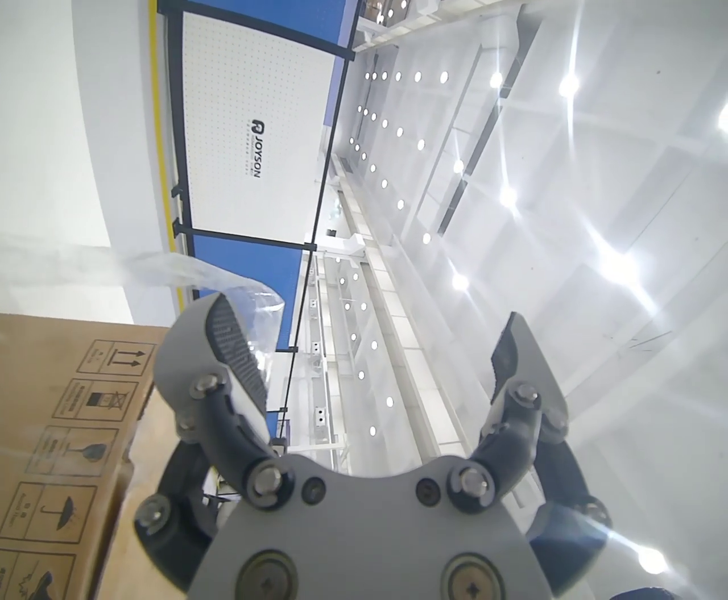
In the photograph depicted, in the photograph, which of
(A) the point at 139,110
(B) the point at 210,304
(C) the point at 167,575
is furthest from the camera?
(A) the point at 139,110

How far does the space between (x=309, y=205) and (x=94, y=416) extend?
2.377 metres

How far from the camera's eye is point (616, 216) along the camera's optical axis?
130.91 inches

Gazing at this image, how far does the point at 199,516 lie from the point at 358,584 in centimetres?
4.9

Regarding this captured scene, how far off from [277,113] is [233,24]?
541 mm

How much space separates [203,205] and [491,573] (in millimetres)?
2642

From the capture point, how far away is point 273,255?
254.1cm

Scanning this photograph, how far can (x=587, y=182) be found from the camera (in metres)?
3.595

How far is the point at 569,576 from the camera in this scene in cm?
5.3

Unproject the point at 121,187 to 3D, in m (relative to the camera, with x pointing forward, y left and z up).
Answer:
(1.427, 1.385, 0.628)

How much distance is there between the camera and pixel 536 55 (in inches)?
160.98

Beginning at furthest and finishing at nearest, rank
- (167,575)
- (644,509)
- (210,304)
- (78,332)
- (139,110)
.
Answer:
(644,509) → (139,110) → (78,332) → (210,304) → (167,575)

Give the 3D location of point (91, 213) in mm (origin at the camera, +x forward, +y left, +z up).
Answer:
(344, 377, 118)

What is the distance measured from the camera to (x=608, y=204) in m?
3.397

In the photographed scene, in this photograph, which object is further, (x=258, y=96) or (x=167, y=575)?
(x=258, y=96)

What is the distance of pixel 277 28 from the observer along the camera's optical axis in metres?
1.625

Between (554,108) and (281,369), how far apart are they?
5536 mm

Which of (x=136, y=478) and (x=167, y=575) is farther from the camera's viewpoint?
(x=136, y=478)

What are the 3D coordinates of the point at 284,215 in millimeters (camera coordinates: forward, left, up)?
(2353, 750, 740)

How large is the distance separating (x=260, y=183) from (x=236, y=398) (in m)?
2.442

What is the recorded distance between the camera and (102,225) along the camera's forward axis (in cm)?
36.7

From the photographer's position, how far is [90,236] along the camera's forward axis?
34.5 centimetres

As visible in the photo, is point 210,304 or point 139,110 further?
point 139,110
